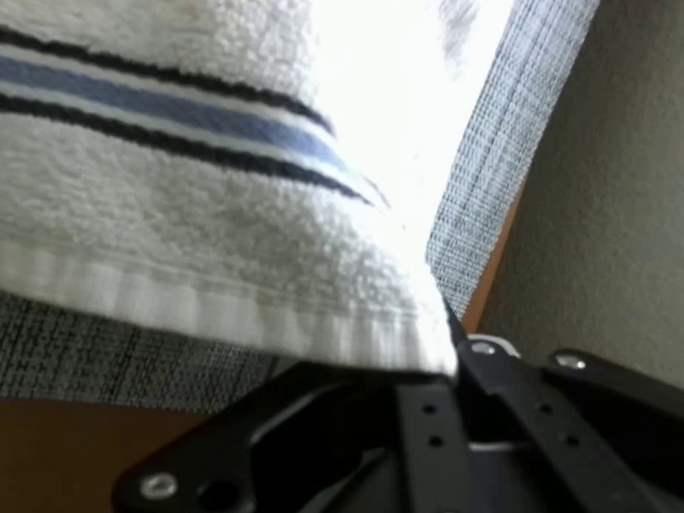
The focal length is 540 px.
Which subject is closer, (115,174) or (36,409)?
(115,174)

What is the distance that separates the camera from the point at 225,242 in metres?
0.125

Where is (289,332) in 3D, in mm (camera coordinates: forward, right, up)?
(122, -12, -17)

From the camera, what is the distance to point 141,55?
12.6 centimetres

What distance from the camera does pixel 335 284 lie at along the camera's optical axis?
0.121 metres

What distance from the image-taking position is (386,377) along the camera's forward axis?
11.6cm

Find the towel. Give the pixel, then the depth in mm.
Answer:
(144, 162), 126 mm

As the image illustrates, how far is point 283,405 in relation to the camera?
0.345ft

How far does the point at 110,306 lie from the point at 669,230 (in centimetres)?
28.3

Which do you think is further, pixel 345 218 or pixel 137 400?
pixel 137 400

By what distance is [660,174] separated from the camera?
293 mm

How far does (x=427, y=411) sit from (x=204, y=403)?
0.108 meters

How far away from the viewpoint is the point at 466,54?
195 millimetres

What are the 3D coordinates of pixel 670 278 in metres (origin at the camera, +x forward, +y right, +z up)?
(0.288, 0.172, -0.011)

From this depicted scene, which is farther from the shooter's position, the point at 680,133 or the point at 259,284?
the point at 680,133

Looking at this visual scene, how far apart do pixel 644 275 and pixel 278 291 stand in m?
0.244

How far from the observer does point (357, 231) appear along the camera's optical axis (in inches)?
4.80

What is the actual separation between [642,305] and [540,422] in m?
0.234
